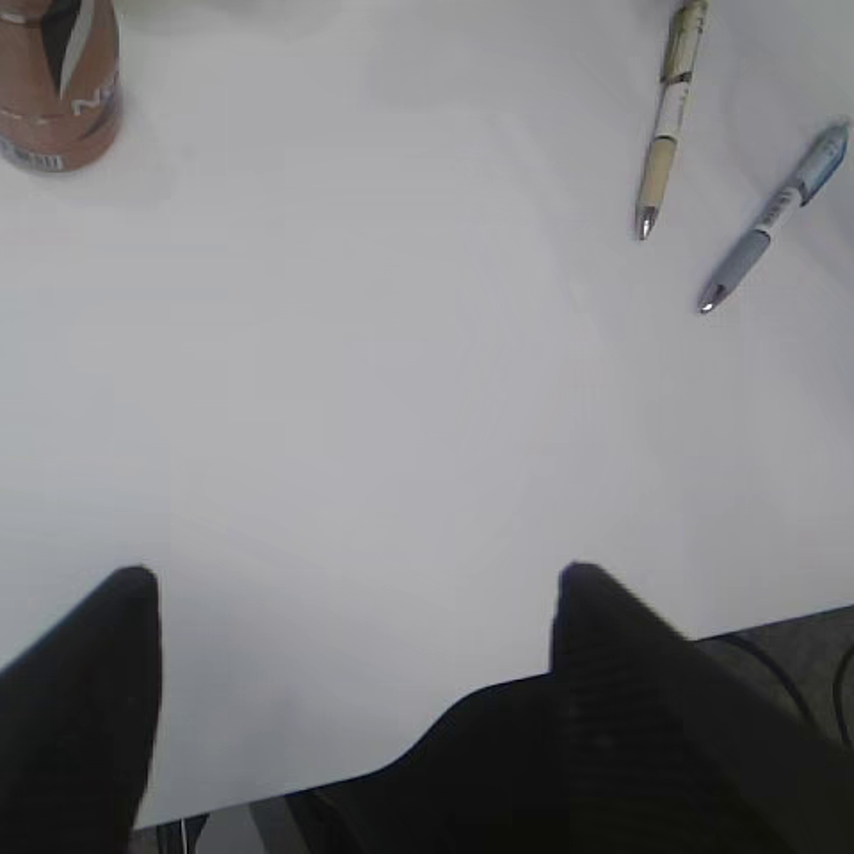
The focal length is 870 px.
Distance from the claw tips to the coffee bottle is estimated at 26 centimetres.
